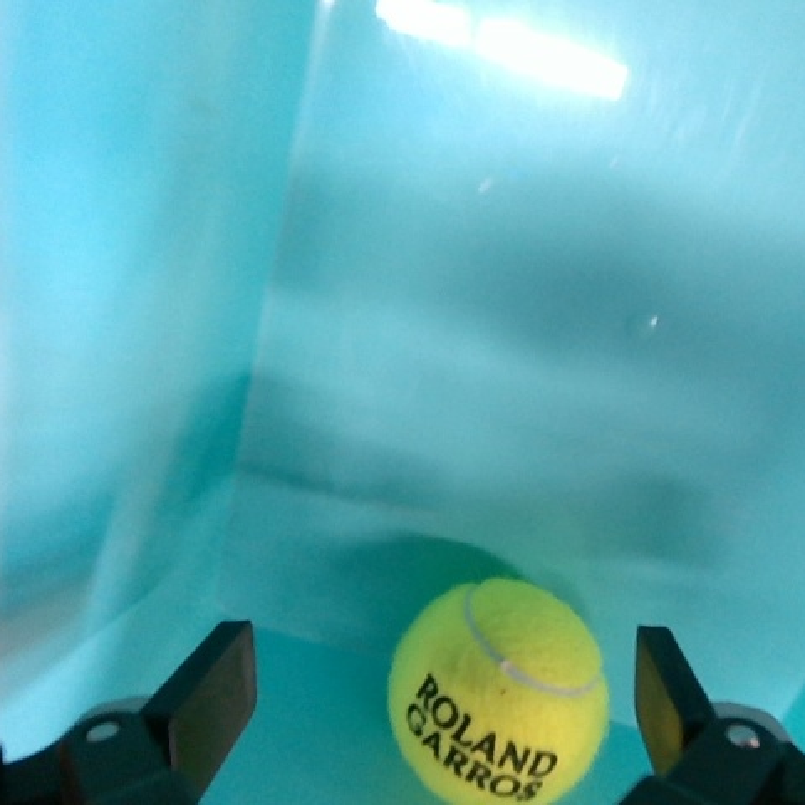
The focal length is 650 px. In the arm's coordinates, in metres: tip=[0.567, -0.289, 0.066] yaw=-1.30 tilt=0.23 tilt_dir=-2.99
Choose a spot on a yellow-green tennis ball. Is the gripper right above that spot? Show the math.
Yellow-green tennis ball: at (498, 695)
Where the gripper would land: (466, 510)
Offset right in the picture ~ 0.012 m
Offset up in the picture ~ -0.025 m
Picture right, in the arm's axes = (cos(yaw), sin(yaw)) = (cos(-1.30), sin(-1.30)) = (0.267, -0.964)
Picture up, in the arm's axes = (-sin(yaw), cos(yaw)) = (0.964, 0.267)
Move = offset right * picture right + offset up * picture up = 0.012 * (0.267, -0.964) + (-0.025) * (0.964, 0.267) = (-0.021, -0.018) m
New position = tip + move = (0.567, -0.289) + (-0.021, -0.018) = (0.546, -0.307) m
Length of the move = sqrt((-0.021)**2 + (-0.018)**2) = 0.028 m
Lined up (within 0.02 m)? 0.028 >= 0.02, so no
